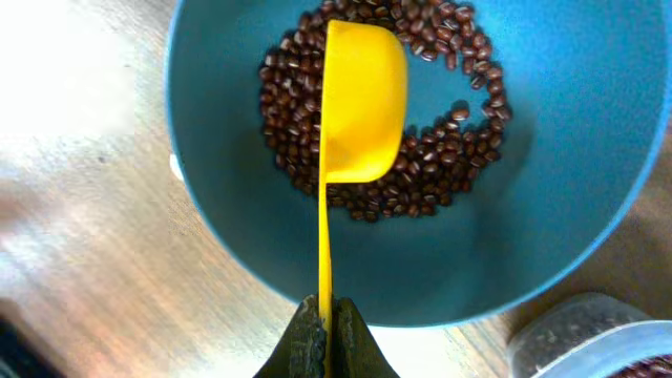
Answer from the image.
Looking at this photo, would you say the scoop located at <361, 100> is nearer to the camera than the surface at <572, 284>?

Yes.

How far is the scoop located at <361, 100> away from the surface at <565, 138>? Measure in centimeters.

8.6

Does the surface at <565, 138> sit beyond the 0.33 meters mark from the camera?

No.

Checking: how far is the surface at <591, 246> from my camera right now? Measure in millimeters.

115

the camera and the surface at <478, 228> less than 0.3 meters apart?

Yes.

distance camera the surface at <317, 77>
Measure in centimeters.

17.6

